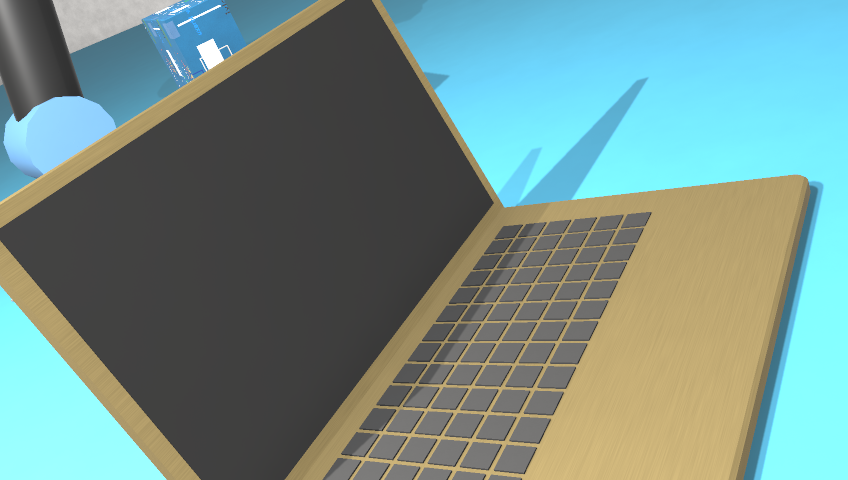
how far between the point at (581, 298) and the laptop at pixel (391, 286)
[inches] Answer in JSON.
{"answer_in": 4.7}
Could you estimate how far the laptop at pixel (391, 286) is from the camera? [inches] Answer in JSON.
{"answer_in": 20.1}
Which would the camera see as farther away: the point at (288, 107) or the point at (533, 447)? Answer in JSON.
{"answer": "point at (288, 107)"}
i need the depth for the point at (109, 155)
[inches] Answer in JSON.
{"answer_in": 15.3}
